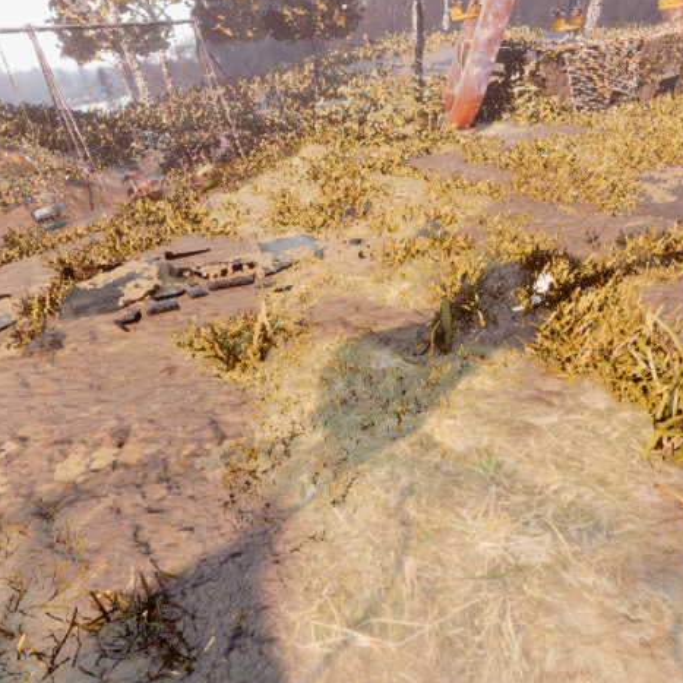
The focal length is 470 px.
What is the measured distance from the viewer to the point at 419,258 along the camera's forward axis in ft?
33.9

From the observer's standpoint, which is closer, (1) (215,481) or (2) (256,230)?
(1) (215,481)

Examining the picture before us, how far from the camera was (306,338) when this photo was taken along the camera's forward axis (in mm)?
8336

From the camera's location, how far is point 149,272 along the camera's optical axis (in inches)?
464

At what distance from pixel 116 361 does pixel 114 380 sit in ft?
2.12

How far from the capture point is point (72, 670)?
386cm

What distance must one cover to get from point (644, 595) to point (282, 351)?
19.6 feet

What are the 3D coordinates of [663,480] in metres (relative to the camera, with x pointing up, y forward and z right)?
(-1.40, 4.52, 3.26)

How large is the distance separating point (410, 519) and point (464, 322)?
158 inches

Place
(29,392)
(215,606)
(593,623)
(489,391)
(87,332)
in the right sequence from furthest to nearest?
(87,332)
(29,392)
(489,391)
(215,606)
(593,623)

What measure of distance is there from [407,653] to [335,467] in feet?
6.57

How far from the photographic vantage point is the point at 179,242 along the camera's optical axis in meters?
14.5

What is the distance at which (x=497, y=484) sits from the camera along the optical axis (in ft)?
15.8

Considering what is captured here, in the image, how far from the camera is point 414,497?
4785 mm

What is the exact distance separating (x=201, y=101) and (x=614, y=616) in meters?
55.3

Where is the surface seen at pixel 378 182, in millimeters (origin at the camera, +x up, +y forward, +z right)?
(5309, 15580, 1258)

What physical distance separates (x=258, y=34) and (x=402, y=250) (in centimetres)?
5165

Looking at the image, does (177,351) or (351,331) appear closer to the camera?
(351,331)

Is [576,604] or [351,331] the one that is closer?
[576,604]

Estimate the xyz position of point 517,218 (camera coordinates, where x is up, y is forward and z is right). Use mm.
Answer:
(3079, 11500, 4426)

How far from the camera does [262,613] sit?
4039 mm

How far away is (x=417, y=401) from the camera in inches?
241

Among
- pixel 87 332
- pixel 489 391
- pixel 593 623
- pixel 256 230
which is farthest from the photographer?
pixel 256 230
